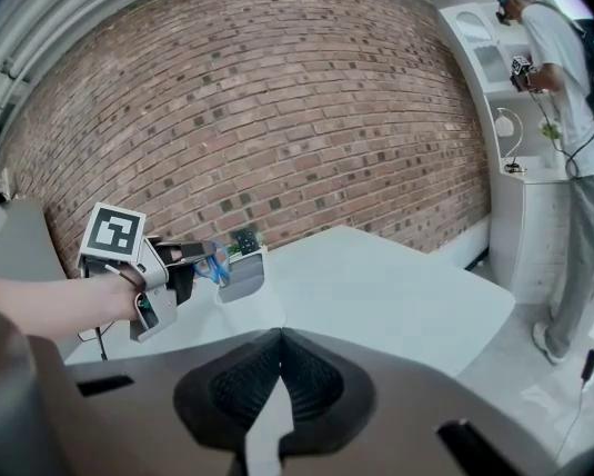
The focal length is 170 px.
Question: Tell me how far into the scene the spot at pixel (x=320, y=366) sits, measured from the camera. (in inches)
Answer: about 2.6 inches

Question: How far is the spot at pixel (x=390, y=279) from me, looking through this camera (inches)?
Answer: about 11.2 inches

Question: Which has more distance from the camera: the spot at pixel (x=282, y=346) or the spot at pixel (x=191, y=110)?
Answer: the spot at pixel (x=191, y=110)

Question: Calculate the distance from the spot at pixel (x=213, y=140) to the spot at pixel (x=191, y=110). (in inches)
Answer: about 6.7 inches

Question: The spot at pixel (x=321, y=137) nearer to the lens than the spot at pixel (x=171, y=275)?
Answer: nope

Question: Report the point-to-point distance between the spot at pixel (x=171, y=275) and the spot at pixel (x=282, y=346). (in inches)
Answer: about 8.5 inches

Question: How far off is the spot at pixel (x=213, y=140) from whoever took this picture (inches)?
Answer: about 21.9 inches

